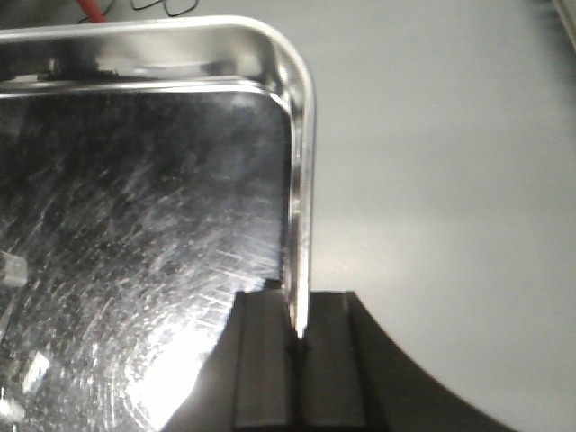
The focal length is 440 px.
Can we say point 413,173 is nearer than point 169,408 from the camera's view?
No

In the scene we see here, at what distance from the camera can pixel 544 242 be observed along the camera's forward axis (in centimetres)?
123.2

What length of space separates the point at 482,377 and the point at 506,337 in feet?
0.371

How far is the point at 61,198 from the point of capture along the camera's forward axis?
0.169m

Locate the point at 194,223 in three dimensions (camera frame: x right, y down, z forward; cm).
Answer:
(-3.3, 0.8, 16.1)

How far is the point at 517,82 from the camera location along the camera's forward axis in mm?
1470

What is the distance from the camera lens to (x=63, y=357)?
0.152m

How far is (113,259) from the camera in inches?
6.28

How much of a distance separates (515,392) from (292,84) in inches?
46.55

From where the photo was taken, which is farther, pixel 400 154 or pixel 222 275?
pixel 400 154

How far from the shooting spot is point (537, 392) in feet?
3.622

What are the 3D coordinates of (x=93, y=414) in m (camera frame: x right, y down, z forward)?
(-0.063, 0.070, 0.147)

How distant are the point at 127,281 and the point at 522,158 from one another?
1408 millimetres

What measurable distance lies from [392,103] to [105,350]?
1.468m

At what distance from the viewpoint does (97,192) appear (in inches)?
6.55

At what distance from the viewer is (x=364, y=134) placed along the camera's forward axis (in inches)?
44.99

